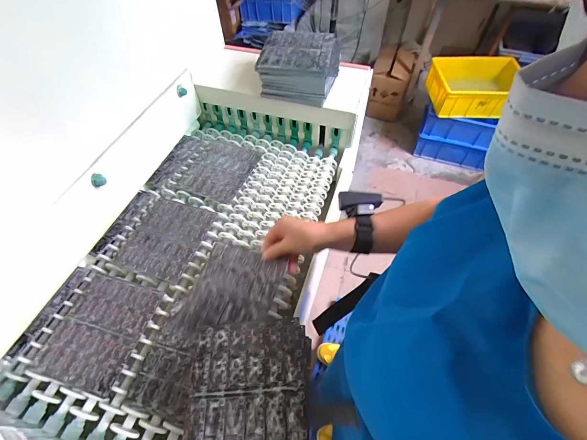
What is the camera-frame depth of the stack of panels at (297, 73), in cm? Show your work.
Opposite edges: (254, 68), (338, 68)
Actual size across the view ≈ 20.6 cm
Size in pixels = 338 − 254 = 84 px
Focal length ≈ 300 px
Depth = focal length × actual size ÷ size in pixels = 300 × 20.6 ÷ 84 = 73.6 cm
